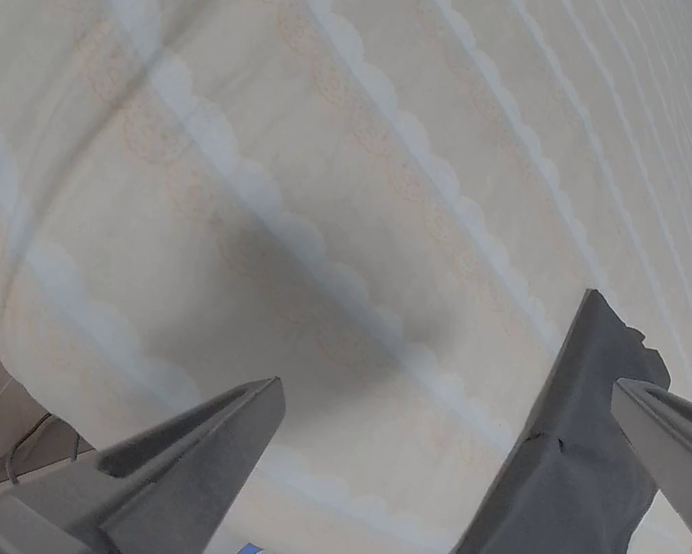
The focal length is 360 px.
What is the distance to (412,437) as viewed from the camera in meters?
0.182

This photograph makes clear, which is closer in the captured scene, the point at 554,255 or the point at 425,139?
the point at 425,139

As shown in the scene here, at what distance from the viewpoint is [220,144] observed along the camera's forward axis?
5.29 inches

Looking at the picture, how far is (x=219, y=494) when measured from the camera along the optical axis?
0.249ft

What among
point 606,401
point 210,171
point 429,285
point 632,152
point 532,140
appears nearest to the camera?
point 210,171

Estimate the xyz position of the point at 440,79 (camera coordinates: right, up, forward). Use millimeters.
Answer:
(48, 107, 171)

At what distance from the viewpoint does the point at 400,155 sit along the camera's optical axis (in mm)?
166

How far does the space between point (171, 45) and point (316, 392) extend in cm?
15.3

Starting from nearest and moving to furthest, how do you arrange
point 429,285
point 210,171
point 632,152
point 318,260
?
point 210,171, point 318,260, point 429,285, point 632,152

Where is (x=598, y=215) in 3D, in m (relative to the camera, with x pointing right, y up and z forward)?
(0.204, 0.045, 0.241)

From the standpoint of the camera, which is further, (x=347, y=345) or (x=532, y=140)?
(x=532, y=140)

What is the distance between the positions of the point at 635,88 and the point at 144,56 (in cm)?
43.3

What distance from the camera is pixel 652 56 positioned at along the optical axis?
29.2 cm

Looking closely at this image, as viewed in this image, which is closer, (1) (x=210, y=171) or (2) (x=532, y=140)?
(1) (x=210, y=171)

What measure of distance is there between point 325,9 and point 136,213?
120 mm

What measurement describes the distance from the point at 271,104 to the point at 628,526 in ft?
1.695

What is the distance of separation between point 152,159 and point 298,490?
0.149m

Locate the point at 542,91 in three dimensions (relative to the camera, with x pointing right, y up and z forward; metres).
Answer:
(0.134, 0.130, 0.204)

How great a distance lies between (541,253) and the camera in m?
0.214

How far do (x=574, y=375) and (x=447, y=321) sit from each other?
0.116 metres

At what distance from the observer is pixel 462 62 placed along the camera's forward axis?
6.89 inches

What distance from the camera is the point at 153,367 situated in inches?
5.24

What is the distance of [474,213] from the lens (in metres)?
0.187
